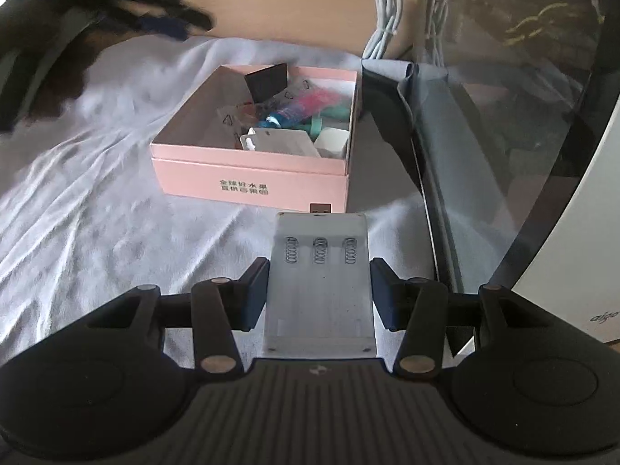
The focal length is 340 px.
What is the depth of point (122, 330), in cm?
6.1
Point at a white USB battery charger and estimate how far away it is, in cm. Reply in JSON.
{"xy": [319, 307], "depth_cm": 11.1}
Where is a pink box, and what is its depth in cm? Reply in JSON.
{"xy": [196, 158], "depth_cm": 29.9}
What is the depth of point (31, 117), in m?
0.411
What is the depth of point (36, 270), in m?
0.251
